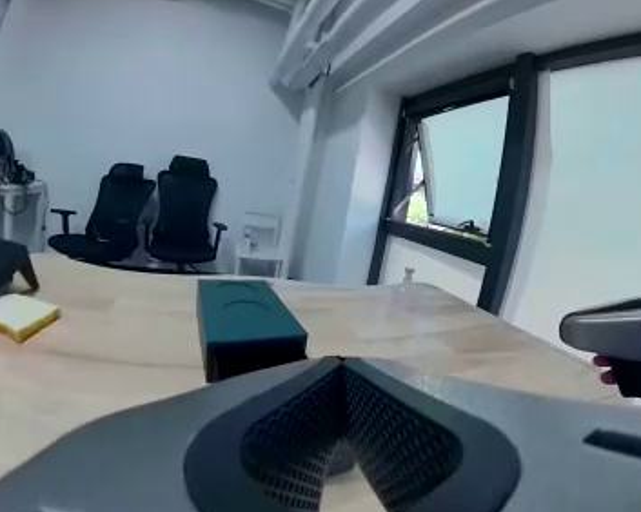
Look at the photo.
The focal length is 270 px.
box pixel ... (247,325)
